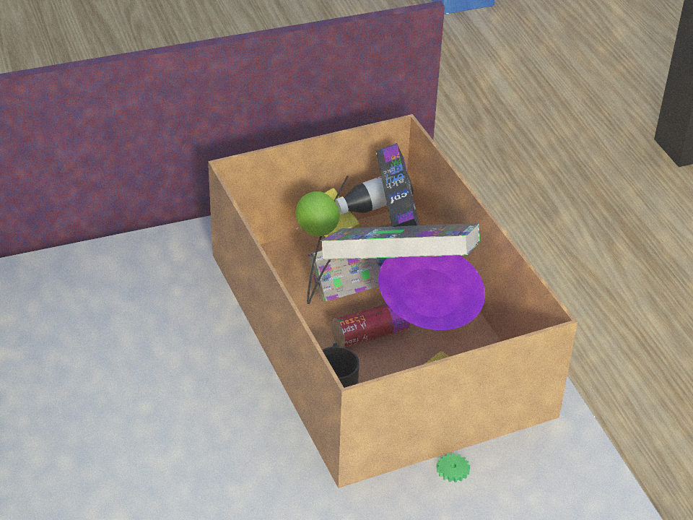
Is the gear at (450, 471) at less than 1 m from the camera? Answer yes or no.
No
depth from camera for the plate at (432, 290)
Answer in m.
2.31 m
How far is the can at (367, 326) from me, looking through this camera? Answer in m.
2.37 m
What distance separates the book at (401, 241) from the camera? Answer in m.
2.19 m
